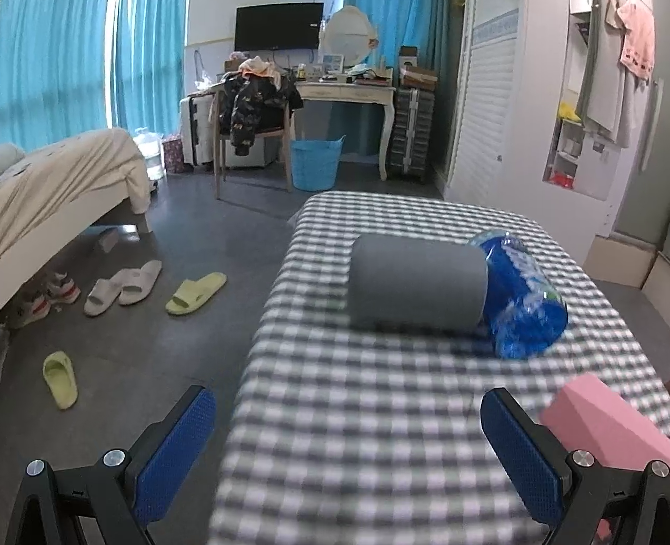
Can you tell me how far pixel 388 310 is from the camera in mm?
237

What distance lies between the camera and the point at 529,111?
973 millimetres

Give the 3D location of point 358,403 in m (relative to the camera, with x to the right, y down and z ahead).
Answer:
(0.015, 0.085, 0.199)

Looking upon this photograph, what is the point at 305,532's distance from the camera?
12.6 cm

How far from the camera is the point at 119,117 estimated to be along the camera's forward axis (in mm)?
2648

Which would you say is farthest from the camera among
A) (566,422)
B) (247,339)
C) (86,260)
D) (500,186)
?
(86,260)

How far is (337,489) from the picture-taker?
0.487 feet

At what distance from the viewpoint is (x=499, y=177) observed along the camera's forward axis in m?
1.165

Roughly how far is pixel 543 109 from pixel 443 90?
1407 mm

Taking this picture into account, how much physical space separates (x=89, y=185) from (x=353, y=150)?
2071 millimetres

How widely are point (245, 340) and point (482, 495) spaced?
2.870ft

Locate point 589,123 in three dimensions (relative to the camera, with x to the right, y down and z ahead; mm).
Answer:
(1018, -639, 912)

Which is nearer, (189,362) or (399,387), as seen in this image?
(399,387)

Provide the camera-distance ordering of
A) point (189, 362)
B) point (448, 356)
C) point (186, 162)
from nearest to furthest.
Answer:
1. point (448, 356)
2. point (189, 362)
3. point (186, 162)

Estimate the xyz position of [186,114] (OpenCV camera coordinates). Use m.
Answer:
(-1.218, -1.313, 2.227)

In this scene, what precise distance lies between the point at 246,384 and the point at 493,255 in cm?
22.1

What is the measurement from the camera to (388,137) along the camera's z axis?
2.181 metres

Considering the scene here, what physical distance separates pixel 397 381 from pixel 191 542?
2.028 ft

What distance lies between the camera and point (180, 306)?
1.022 m

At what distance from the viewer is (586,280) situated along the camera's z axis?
13.28 inches

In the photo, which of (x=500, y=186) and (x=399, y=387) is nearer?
(x=399, y=387)

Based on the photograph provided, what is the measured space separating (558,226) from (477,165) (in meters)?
0.494

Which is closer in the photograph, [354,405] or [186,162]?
[354,405]
